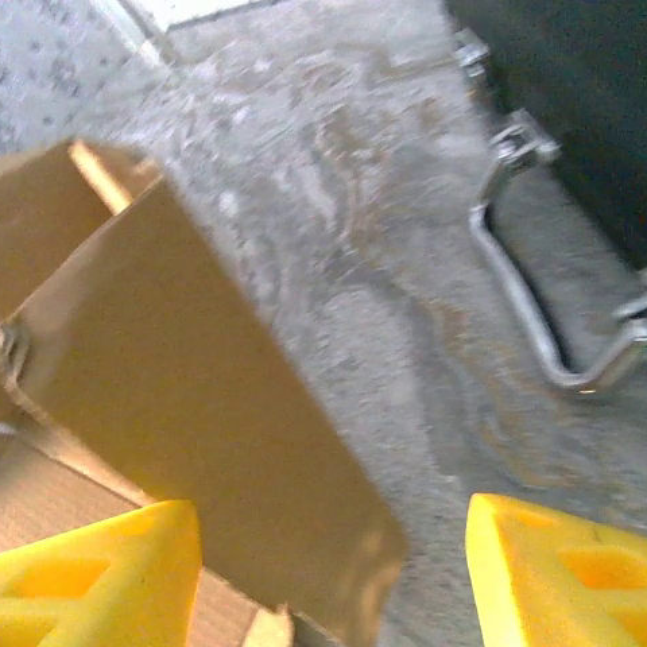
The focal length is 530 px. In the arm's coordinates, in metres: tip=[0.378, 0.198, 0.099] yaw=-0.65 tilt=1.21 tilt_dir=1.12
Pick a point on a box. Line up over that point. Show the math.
Box: pixel (108, 326)
Spot straight below the gripper: (466, 616)
Gap right in the image: about -0.015 m
Gap up in the image: about 0.018 m
Image right, in the arm's axes = (cos(yaw), sin(yaw)) = (cos(-0.65), sin(-0.65)) = (0.796, -0.605)
Image up, in the arm's axes = (-sin(yaw), cos(yaw)) = (0.605, 0.796)
Move = gap right * image right + gap up * image up = -0.015 * (0.796, -0.605) + 0.018 * (0.605, 0.796) = (-0.001, 0.023) m
Target = tip + move = (0.378, 0.198) + (-0.001, 0.023) = (0.377, 0.221) m
Length of the move = sqrt((-0.001)^2 + 0.023^2) = 0.023 m
Lined up before moving (within 0.02 m)? 0.023 >= 0.02, so no
